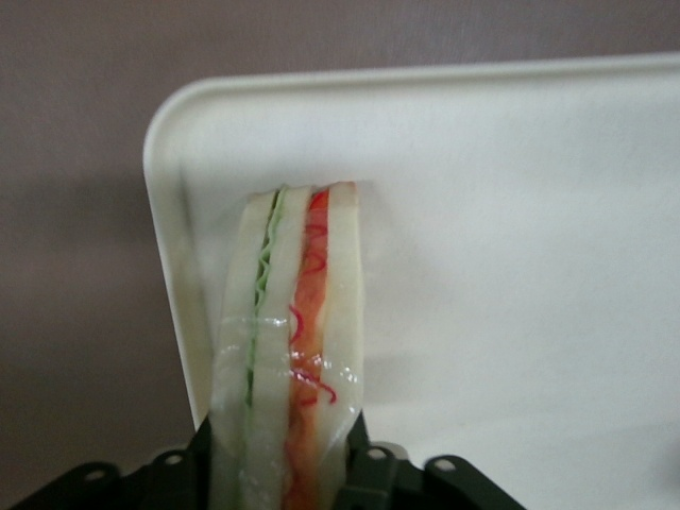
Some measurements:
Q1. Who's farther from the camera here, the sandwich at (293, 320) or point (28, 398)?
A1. Farther: point (28, 398)

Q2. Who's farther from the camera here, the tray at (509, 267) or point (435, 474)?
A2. Farther: the tray at (509, 267)

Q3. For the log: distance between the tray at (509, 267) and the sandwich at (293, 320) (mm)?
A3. It comes to 119 mm.

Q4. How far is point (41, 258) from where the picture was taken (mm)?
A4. The depth is 191 mm.

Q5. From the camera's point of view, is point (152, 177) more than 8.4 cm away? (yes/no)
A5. Yes

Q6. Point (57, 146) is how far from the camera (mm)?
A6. Roughly 179 mm.

